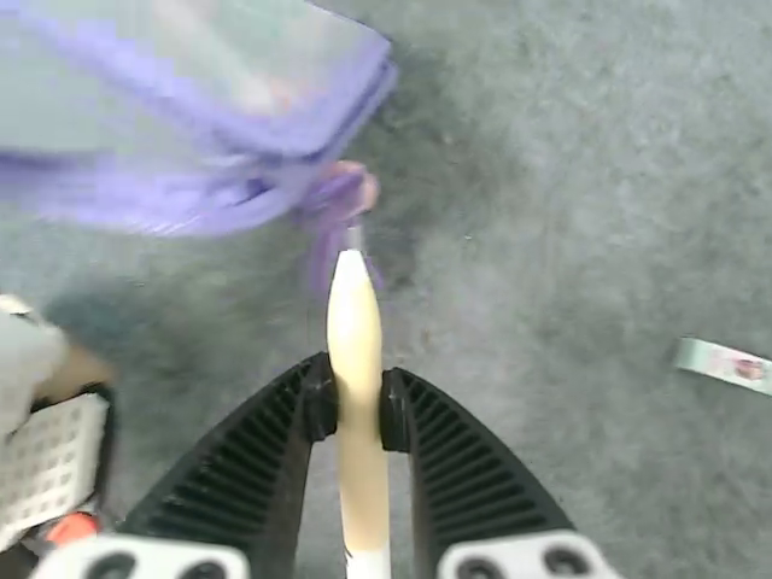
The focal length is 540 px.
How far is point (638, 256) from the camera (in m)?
0.29
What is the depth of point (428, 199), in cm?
28.8
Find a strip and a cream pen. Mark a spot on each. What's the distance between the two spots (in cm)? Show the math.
Strip: at (723, 362), depth ≈ 29.0 cm
Cream pen: at (357, 362), depth ≈ 11.7 cm
Difference in the image plane ≈ 18.3 cm
Depth difference = 29.0 − 11.7 = 17.3 cm
Total distance = √(difference in the image plane² + depth difference²) = √(18.3² + 17.3²) = 25.2 cm
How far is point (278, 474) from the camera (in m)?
0.09
